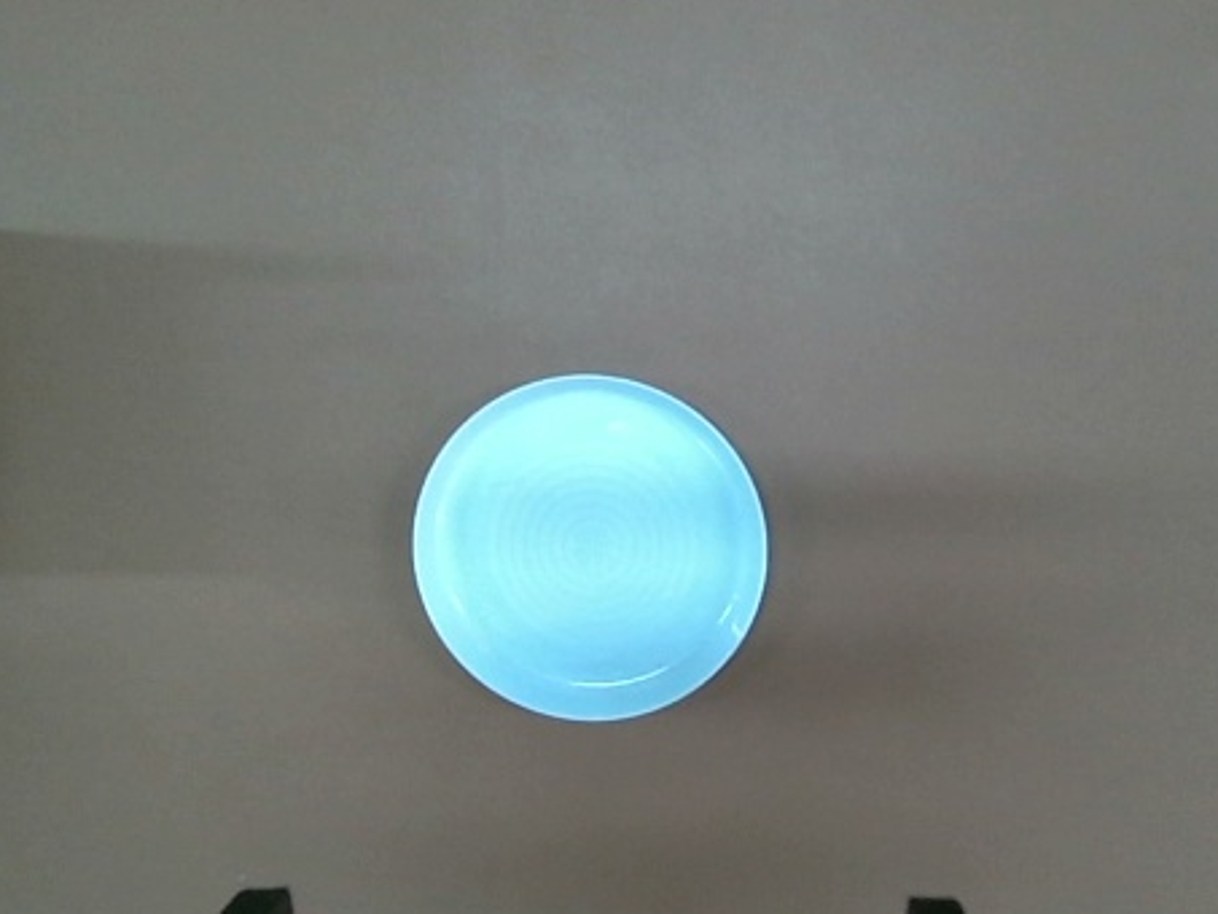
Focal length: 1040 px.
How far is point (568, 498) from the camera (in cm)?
54.7
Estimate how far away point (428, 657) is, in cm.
57.2
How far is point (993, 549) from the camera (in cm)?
54.8
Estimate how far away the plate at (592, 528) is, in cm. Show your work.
Real size ~ 18.5 cm
Edge pixels: (412, 547), (767, 547)
Size in the image = 767 - 412 = 355 px
Distance from the camera = focal length * real size / size in the image = 1040 * 18.5 / 355 = 54.2 cm
